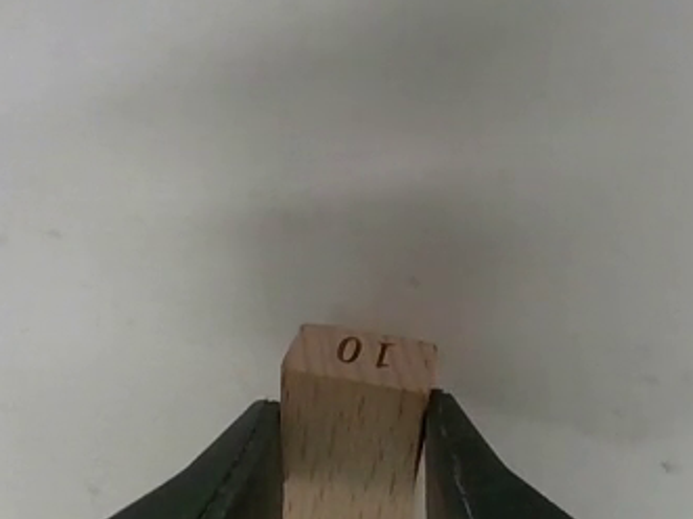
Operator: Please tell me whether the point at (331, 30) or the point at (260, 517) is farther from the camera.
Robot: The point at (331, 30)
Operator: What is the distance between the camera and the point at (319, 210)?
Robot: Around 15.1 cm
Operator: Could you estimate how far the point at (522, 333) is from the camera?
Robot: Around 14.4 cm
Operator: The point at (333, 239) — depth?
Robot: Around 15.2 cm
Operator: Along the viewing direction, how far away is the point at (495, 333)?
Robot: Around 14.6 cm
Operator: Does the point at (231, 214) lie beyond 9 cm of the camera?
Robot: Yes
